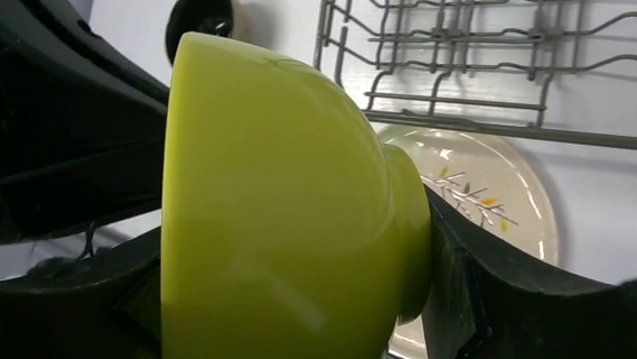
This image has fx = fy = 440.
Would the dish rack @ [534, 21] appear on the right or left if this photo were shown unmirrored?
(A) right
(B) left
Answer: A
If the photo were flipped horizontally, which side would the plate @ [480, 174] be on, left or right?
(A) left
(B) right
Answer: A
